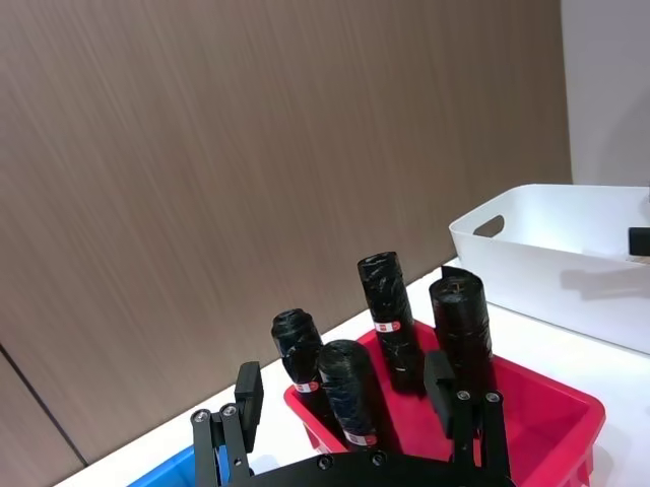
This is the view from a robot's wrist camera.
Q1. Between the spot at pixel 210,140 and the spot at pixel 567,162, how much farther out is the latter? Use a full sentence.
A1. The spot at pixel 567,162 is farther from the camera than the spot at pixel 210,140 by 33.3 centimeters.

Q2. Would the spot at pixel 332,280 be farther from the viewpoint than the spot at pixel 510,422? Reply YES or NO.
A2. YES

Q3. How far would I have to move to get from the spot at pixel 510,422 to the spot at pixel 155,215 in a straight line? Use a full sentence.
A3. A straight line from the spot at pixel 510,422 to the spot at pixel 155,215 would be 46.0 centimeters long.

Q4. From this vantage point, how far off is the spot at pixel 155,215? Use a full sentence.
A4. The image puts the spot at pixel 155,215 at a depth of 50.1 centimeters.

